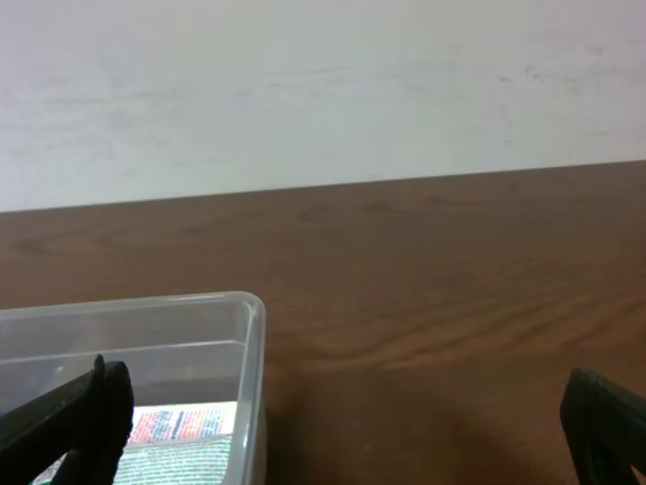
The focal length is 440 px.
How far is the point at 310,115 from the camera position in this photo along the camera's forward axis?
0.574 metres

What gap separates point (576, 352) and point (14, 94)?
678mm

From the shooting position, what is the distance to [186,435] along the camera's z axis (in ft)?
0.842

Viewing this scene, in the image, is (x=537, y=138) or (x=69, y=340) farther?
(x=537, y=138)

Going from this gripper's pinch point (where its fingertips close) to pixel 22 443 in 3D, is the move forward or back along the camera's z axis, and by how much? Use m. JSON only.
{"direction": "back", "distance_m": 0.028}

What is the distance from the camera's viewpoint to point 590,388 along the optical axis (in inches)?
3.29

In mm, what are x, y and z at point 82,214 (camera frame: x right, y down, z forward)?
(-325, -38, 607)

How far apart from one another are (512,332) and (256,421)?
0.791 ft

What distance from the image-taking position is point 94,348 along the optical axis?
29.1 centimetres

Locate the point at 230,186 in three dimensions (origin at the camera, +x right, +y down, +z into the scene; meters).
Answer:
(-0.129, -0.079, 0.624)

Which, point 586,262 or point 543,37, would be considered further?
point 543,37

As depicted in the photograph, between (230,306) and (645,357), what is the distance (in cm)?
30.0

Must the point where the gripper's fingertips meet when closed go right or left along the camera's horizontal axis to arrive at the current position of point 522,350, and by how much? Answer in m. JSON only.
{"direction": "right", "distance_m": 0.148}

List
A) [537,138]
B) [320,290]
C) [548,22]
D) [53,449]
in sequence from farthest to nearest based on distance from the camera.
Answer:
[537,138]
[548,22]
[320,290]
[53,449]

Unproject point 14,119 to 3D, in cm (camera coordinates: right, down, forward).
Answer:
(-39.4, -15.8, 57.4)

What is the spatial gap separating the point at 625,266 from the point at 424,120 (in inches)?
11.76

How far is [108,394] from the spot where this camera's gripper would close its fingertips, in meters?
0.048

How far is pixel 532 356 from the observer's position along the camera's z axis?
319 mm

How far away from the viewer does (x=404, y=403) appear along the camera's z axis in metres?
0.295

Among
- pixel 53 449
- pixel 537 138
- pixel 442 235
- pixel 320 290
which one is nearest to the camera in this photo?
pixel 53 449

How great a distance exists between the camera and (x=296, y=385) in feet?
1.042

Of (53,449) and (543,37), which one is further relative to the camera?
(543,37)

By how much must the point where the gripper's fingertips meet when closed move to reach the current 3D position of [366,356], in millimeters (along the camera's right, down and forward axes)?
(29, 53, 241)

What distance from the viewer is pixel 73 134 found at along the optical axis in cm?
58.4

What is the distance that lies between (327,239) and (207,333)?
0.791 ft

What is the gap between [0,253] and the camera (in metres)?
0.533
